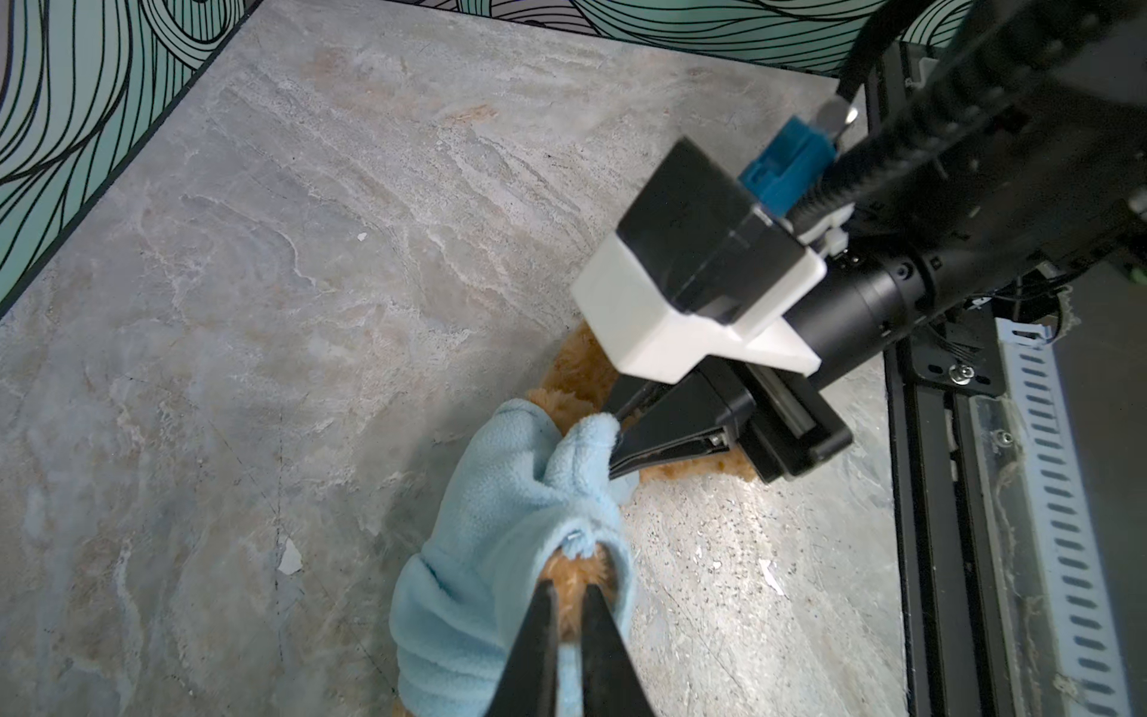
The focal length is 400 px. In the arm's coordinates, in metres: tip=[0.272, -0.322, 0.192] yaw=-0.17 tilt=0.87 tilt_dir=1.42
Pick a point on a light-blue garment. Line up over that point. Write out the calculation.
Light-blue garment: pixel (527, 501)
Spot straight below the gripper: (570, 572)
Gap right in the picture ≈ -0.016 m
Gap up in the picture ≈ 0.029 m
Picture right, in the arm's axes = (cos(yaw), sin(yaw)) = (cos(-0.17), sin(-0.17)) = (0.986, -0.169)
Picture up, in the arm's axes = (-sin(yaw), cos(yaw)) = (0.169, 0.986)
Move = gap right · picture right + gap up · picture up = -0.016 · (0.986, -0.169) + 0.029 · (0.169, 0.986) = (-0.011, 0.031) m
Goal = tip + move = (0.272, -0.322) + (-0.011, 0.031) = (0.261, -0.291) m
Distance to move = √((-0.011)² + 0.031²) = 0.033 m
Lined up already (within 0.02 m)? 0.033 ≥ 0.02, so no
